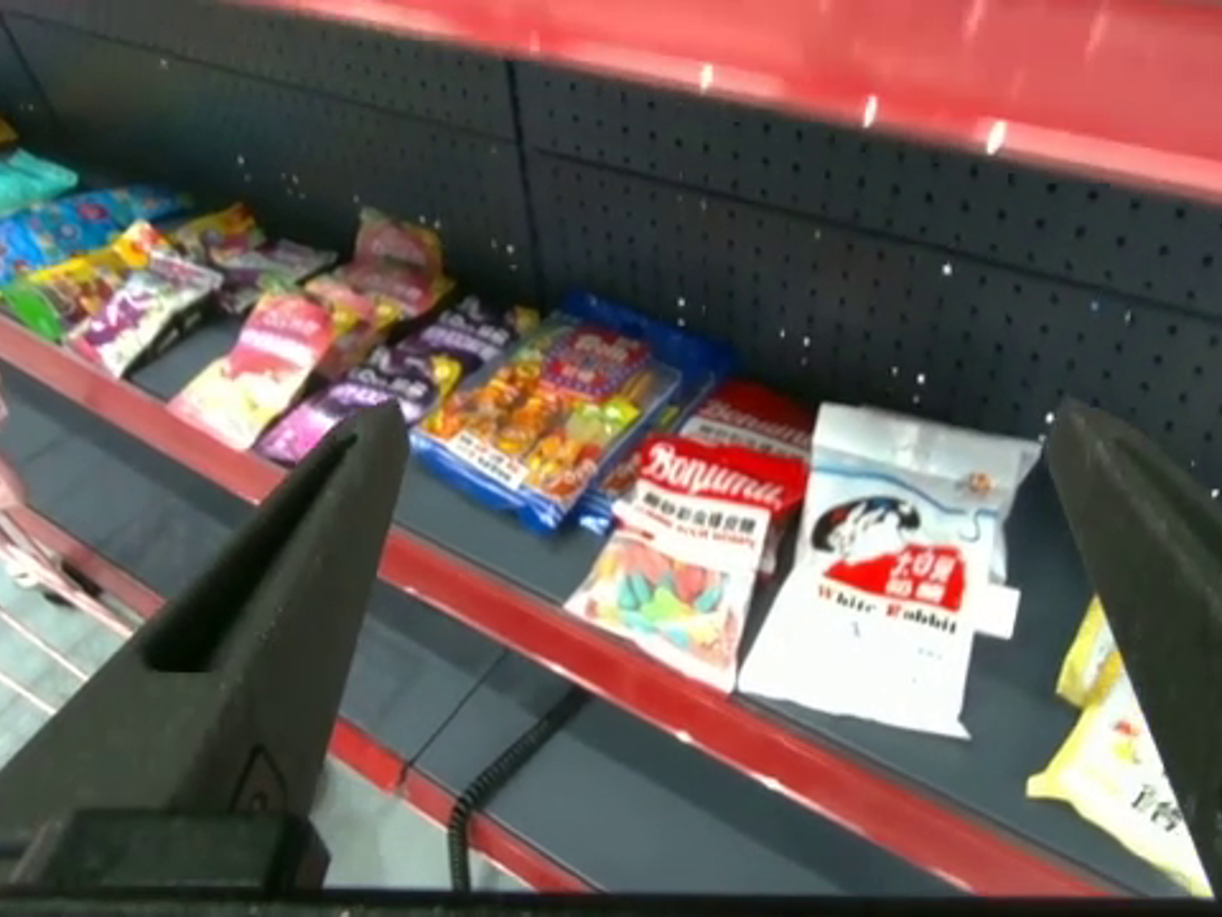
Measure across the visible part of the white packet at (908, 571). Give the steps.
Physical span ≈ 14.3 cm
Endpoints: (797, 547), (1013, 595)
Apparent span = sqrt((1013 - 797)^2 + (595 - 547)^2) = 221 px
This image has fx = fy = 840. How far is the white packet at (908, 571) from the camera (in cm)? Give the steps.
Depth = focal length * physical span / apparent span = 840 * 14.3 / 221 = 54.4 cm
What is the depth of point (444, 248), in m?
0.869
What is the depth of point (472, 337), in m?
0.782
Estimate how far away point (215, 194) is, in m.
1.032
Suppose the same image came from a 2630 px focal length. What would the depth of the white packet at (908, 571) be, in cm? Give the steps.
Depth = focal length * physical span / apparent span = 2630 * 14.3 / 221 = 170.2 cm
